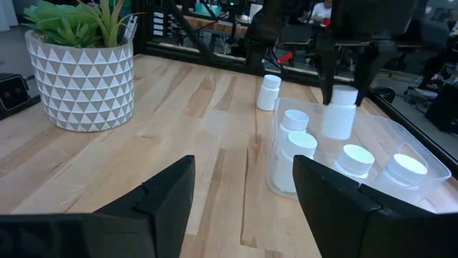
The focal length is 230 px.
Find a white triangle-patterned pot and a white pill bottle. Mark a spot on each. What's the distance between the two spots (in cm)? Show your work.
White triangle-patterned pot: pixel (83, 79), depth: about 30.4 cm
White pill bottle: pixel (338, 113), depth: about 31.0 cm
Gap across the image: about 34.2 cm
Depth gap = 31.0 - 30.4 = 0.6 cm
Straight-line distance = sqrt(gap across the image^2 + depth gap^2) = sqrt(34.2^2 + 0.6^2) = 34.2 cm
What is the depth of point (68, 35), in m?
0.296
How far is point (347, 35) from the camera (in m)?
0.275
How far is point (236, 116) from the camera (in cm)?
47.7
